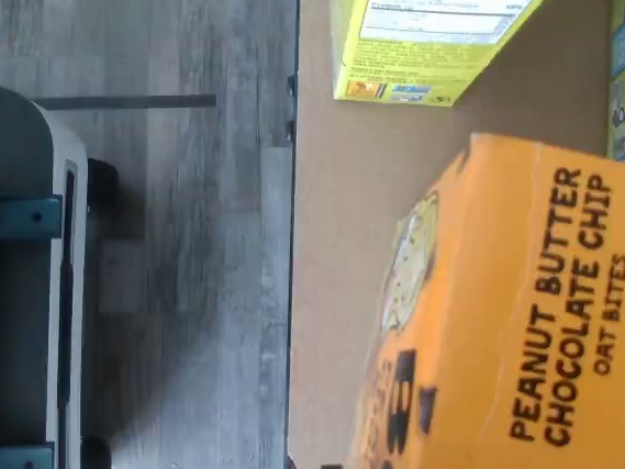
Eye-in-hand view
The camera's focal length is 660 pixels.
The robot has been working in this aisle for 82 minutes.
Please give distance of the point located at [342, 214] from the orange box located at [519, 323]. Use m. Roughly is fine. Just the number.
0.16

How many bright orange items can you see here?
Just one

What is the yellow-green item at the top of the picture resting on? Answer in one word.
Shelf

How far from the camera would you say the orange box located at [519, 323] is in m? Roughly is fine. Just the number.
0.11

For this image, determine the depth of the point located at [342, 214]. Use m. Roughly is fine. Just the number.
0.27

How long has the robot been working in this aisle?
82 minutes

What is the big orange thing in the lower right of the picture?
A box of oat bites

